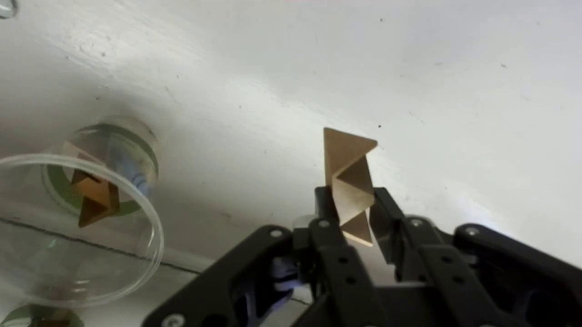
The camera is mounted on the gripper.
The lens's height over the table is 25 centimeters.
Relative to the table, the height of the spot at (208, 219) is 0 centimeters.
